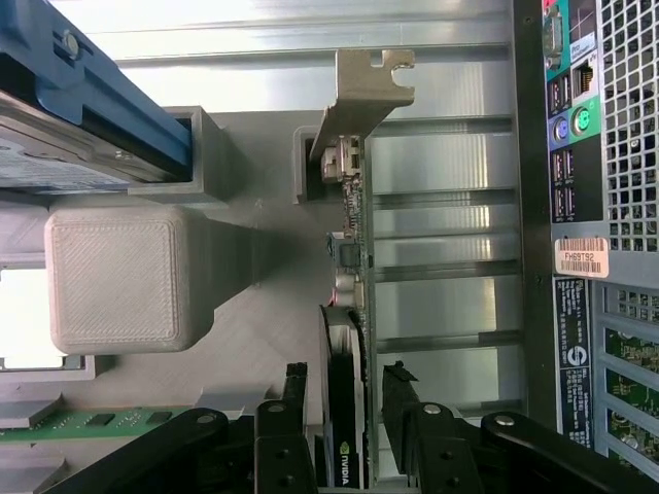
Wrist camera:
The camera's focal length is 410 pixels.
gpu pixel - 349,220
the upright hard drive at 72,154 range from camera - 0.12 meters.
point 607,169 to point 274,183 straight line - 0.15 meters.
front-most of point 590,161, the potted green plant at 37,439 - No potted green plant in view.
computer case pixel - 582,206
